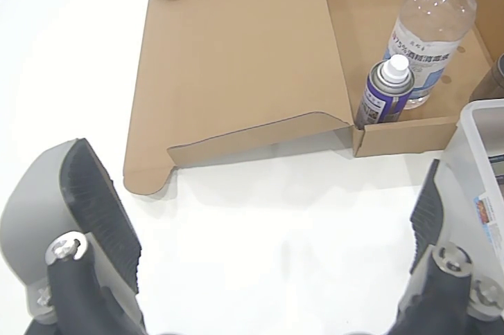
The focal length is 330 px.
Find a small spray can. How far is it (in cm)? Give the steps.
Position in the image: (391, 79)
Endpoints: (366, 87), (407, 99)
Span in pixels = √((407 - 366)² + (99 - 87)²) = 43 px
Real span ≈ 4.0 cm
Distance from the camera = focal length · real span / span in pixels = 330 · 4.0 / 43 = 30.7 cm
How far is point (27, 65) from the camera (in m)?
0.499
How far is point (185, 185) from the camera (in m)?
0.386
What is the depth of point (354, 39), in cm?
46.0
